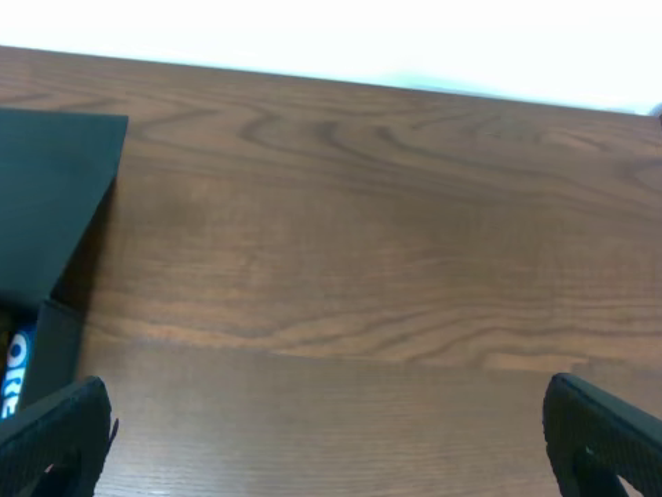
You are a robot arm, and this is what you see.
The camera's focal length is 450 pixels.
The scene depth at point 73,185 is 0.479 m.
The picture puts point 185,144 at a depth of 0.528 m.
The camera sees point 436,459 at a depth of 0.442 m.
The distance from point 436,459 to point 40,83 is 0.623 m.
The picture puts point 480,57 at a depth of 0.553 m.
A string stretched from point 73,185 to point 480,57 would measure 0.500 m.
